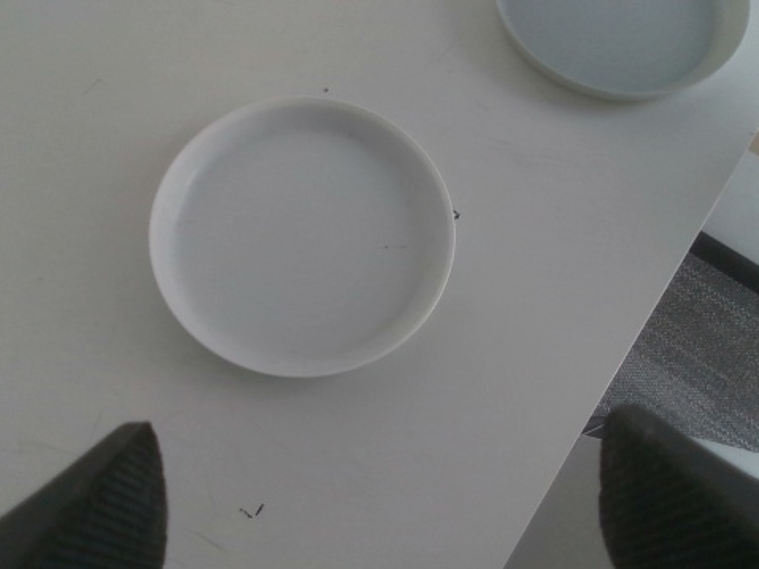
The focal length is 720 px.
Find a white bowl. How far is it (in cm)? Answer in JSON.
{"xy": [305, 234], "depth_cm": 43.0}
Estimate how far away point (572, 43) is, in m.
0.51
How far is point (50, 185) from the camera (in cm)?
45.4
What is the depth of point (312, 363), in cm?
39.3
